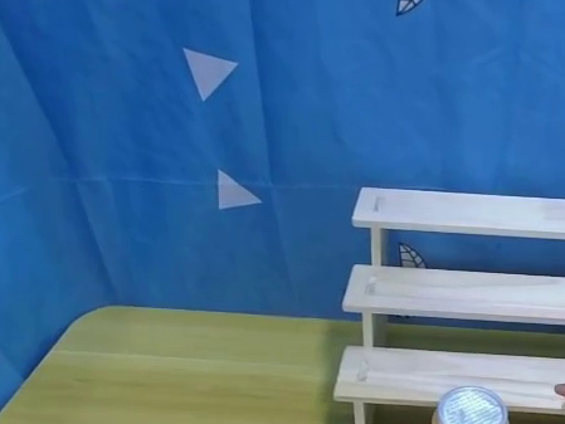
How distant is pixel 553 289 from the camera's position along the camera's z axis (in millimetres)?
542

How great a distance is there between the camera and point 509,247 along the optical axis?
2.174 feet

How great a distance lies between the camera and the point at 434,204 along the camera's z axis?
1.957ft

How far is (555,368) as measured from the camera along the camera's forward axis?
20.56 inches

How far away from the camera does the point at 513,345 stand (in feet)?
2.23

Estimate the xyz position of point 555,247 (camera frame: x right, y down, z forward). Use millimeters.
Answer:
(306, 42, 651)

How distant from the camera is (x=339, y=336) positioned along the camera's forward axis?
2.497ft

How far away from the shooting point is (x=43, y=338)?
0.80m

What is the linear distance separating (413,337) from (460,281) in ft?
0.65

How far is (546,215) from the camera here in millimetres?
562

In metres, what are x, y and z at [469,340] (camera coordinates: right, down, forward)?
(0.225, 0.175, 0.716)

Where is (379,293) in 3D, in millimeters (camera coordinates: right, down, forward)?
(89, 85, 574)

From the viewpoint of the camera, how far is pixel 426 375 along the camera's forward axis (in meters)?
0.55

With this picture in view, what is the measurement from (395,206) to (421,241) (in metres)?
0.12

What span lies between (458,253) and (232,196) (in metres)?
0.26

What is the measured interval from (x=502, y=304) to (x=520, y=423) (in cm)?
38.5
